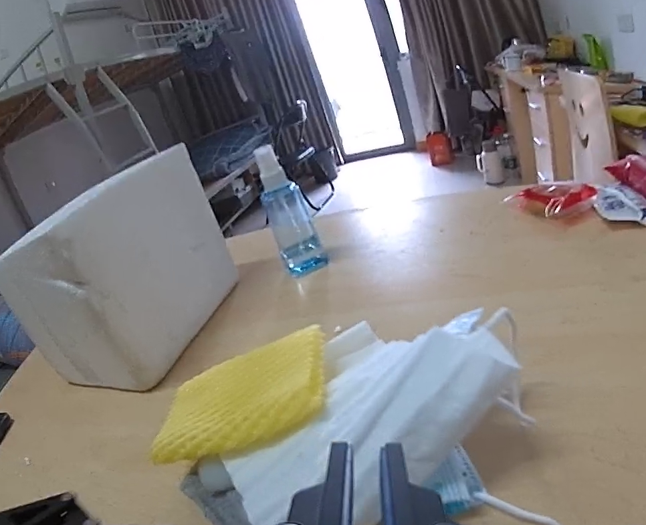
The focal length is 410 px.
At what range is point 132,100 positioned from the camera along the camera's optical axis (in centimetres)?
329.7

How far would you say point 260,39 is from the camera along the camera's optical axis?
3.283 m

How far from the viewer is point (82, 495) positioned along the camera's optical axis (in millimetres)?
228

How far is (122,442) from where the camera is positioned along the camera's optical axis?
267 mm

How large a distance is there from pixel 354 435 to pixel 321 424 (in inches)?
1.25

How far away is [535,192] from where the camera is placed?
0.375 metres

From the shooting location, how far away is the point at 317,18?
128.83 inches

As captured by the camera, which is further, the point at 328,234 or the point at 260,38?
the point at 260,38

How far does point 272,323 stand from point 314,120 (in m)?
3.562

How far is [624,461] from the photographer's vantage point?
0.447 ft

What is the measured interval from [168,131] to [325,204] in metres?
1.953

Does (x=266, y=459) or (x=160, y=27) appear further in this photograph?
(x=160, y=27)

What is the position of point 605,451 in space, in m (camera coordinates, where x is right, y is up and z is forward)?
(0.135, -0.084, 0.146)

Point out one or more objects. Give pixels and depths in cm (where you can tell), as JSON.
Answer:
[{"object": "bunk bed", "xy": [29, 114]}, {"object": "blue spray bottle", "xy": [293, 215], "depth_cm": 38.2}, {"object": "white foam box", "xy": [116, 281], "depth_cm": 29.1}, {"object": "bright glass door", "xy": [344, 41]}]

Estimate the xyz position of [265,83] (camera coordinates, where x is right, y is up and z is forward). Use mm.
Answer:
(-535, 1613, 3408)

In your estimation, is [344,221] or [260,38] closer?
[344,221]

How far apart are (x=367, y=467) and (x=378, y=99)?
12.478 ft

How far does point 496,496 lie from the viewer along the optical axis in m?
0.150
